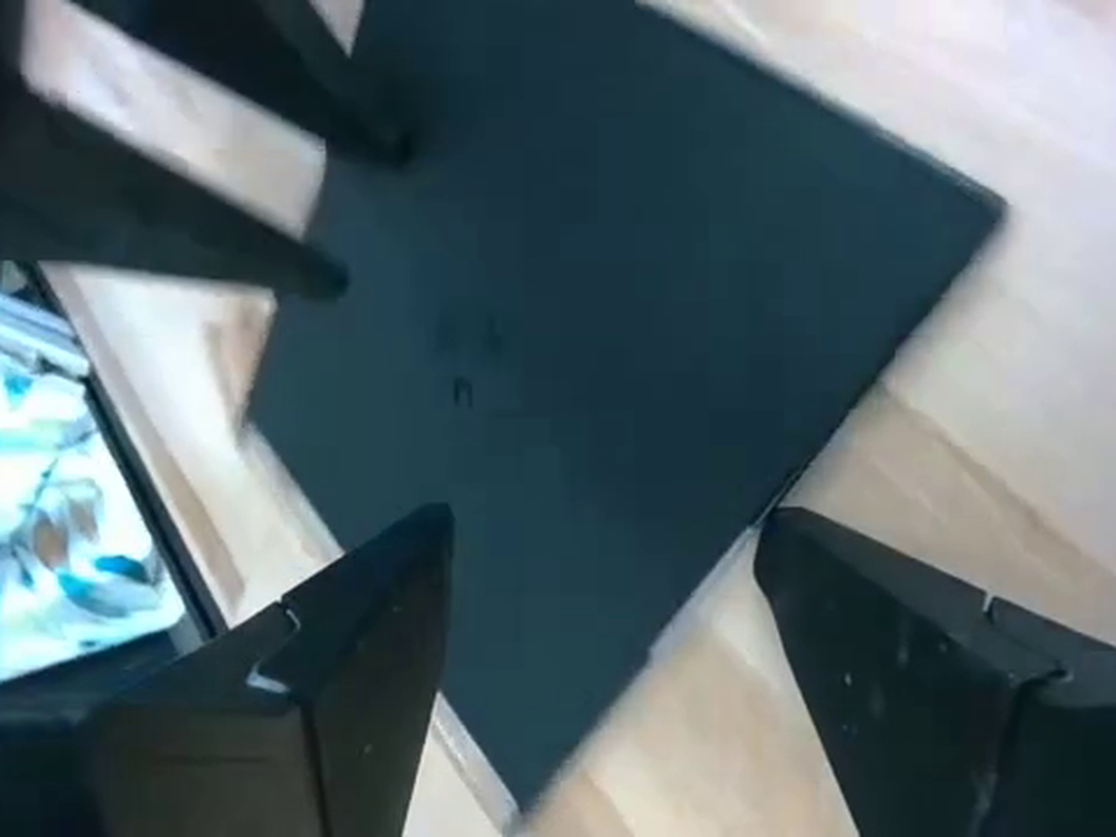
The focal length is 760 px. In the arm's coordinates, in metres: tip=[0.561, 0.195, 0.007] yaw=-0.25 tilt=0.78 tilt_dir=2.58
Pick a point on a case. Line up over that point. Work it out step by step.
Case: pixel (607, 396)
Spot straight below the gripper: (654, 539)
Error right in the image ≈ -0.008 m
Error up in the image ≈ 0.021 m
Image right, in the arm's axes = (cos(yaw), sin(yaw)) = (cos(-0.25), sin(-0.25)) = (0.969, -0.247)
Image up, in the arm's axes = (-sin(yaw), cos(yaw)) = (0.247, 0.969)
Move = error right × image right + error up × image up = -0.008 × (0.969, -0.247) + 0.021 × (0.247, 0.969) = (-0.003, 0.022) m
Target = tip + move = (0.561, 0.195) + (-0.003, 0.022) = (0.558, 0.217) m
Length of the move = √((-0.003)² + 0.022²) = 0.022 m
Lined up already (within 0.02 m)? 0.022 ≥ 0.02, so no
